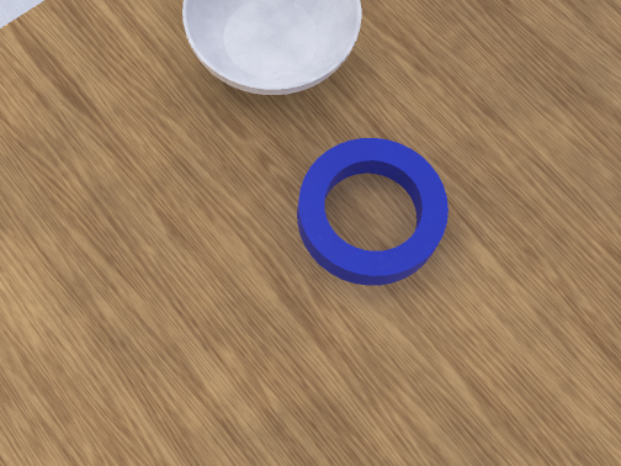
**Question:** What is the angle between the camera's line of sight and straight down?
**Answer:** 21 degrees

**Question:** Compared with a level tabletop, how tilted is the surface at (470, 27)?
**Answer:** 0 degrees

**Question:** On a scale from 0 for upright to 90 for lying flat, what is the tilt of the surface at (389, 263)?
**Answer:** 90 degrees

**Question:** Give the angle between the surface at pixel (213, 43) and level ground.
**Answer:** 34 degrees

